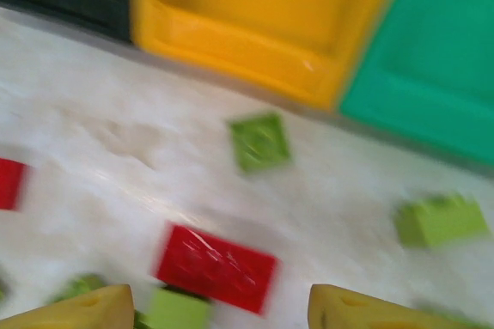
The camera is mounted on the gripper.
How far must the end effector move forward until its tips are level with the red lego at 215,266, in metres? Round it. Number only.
0.08

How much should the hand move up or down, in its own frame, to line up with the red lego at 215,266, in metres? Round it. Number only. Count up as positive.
-0.05

